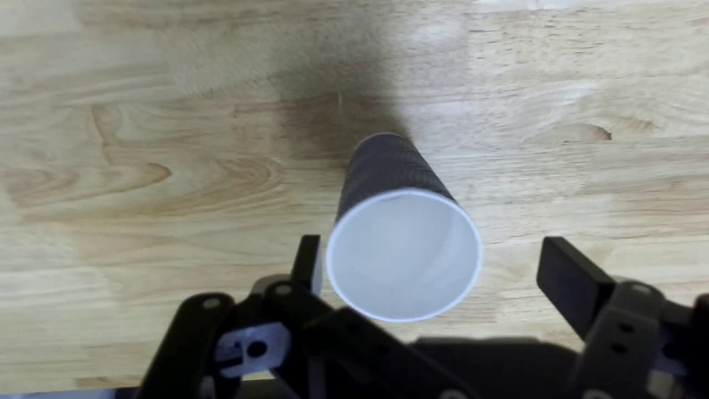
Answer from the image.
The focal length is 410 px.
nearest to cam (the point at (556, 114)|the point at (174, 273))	the point at (556, 114)
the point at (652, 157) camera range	35 cm
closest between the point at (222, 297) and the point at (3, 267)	the point at (222, 297)
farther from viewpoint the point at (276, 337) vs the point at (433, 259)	the point at (433, 259)
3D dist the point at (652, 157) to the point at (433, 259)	23 cm
